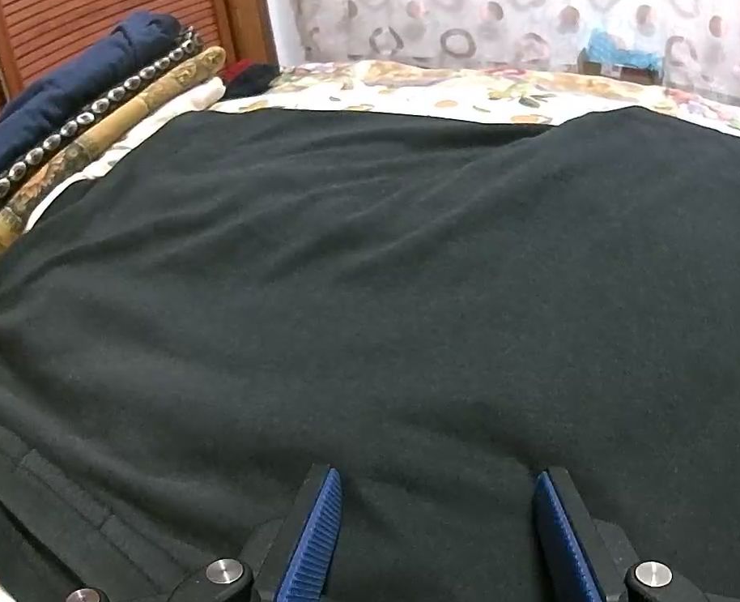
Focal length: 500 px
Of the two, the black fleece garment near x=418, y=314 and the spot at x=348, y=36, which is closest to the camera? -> black fleece garment near x=418, y=314
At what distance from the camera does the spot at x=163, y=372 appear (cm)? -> 17.2
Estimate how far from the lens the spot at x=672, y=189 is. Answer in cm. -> 18.7
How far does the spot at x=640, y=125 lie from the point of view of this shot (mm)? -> 228
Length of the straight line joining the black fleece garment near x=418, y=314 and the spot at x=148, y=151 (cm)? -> 29.5
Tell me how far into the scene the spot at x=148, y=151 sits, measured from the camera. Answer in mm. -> 356
